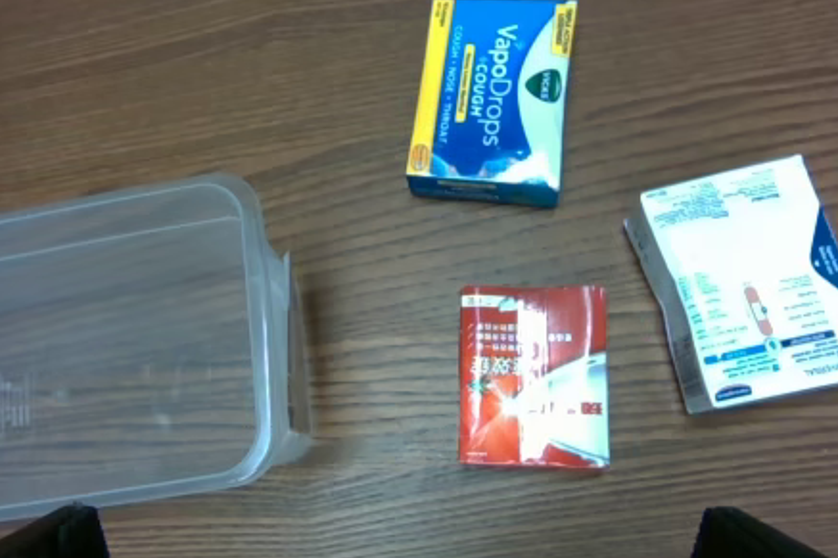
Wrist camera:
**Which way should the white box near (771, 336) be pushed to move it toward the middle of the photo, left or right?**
left

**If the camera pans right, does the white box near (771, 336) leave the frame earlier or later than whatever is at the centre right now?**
later

